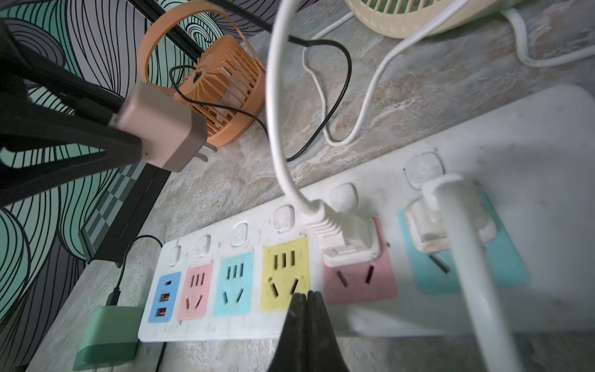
Query: Estimate the sideways and vertical offset of the green plug block near x=105, y=334 from the gripper's line of sight. Answer in metres. Round it. Just the number. Count right and up as positive.
Result: (-0.20, -0.13)
Query: How far is the yellow socket near x=284, y=273 in front of your fingers, counting only the gripper's forward direction in metres? Round it. Just the number.
Result: 0.03
Query: Please check if the fingers are aligned to the yellow socket near x=284, y=273 within 0.03 m. Reply YES or NO.
Result: YES
